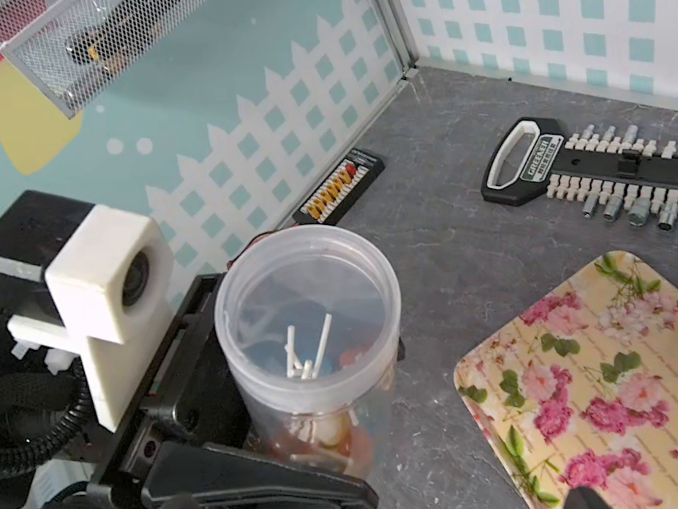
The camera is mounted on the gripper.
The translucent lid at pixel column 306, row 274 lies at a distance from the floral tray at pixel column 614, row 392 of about 0.377 metres.
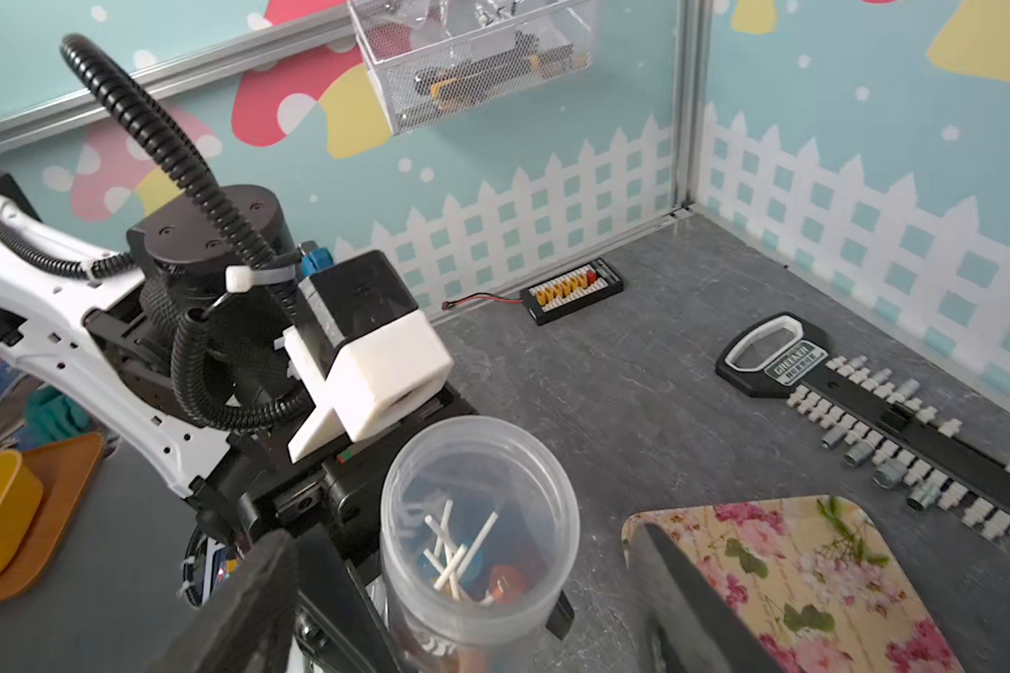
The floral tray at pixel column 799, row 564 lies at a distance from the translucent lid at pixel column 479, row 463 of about 0.449 metres.
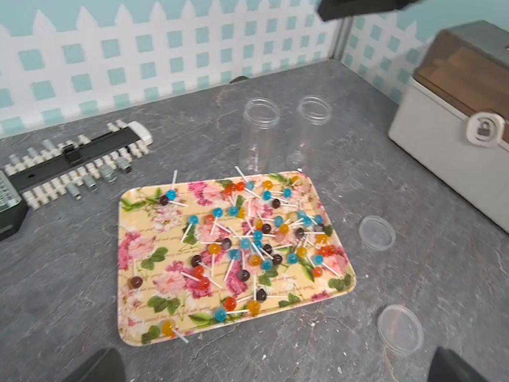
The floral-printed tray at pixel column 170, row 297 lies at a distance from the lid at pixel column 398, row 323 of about 0.293 metres.
